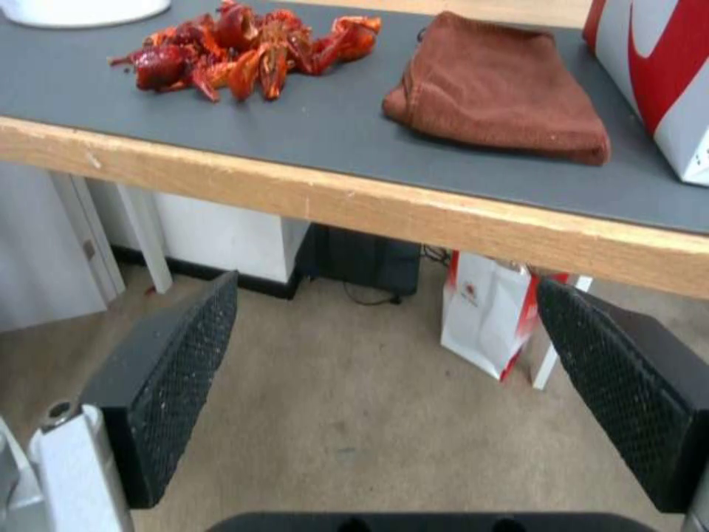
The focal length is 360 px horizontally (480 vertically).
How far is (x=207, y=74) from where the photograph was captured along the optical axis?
291 millimetres

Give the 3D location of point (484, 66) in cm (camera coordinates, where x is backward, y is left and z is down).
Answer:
(-31.1, -11.1, -13.2)

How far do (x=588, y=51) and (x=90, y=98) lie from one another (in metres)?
0.49

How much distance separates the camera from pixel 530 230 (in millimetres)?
195

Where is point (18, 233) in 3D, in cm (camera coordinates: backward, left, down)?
(-100.8, 96.3, -7.5)

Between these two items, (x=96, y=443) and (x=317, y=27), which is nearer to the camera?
(x=96, y=443)

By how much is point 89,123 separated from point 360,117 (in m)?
0.20

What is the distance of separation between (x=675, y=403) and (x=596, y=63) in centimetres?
39.1

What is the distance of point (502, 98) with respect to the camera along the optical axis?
262 millimetres

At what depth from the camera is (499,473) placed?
88.6cm

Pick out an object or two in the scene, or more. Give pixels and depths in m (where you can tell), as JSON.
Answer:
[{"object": "shrimp", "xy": [244, 49]}, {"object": "takeout bag", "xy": [650, 59], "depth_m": 0.250}, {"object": "folded rust-red towel", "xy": [501, 92], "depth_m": 0.270}]

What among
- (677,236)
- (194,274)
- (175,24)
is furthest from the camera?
(194,274)

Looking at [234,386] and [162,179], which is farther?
[234,386]

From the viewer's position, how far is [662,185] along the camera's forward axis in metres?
0.21

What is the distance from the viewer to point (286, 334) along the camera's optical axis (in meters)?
1.13

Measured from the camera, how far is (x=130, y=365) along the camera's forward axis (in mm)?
77

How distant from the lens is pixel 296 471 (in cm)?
89.4

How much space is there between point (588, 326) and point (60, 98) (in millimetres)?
369
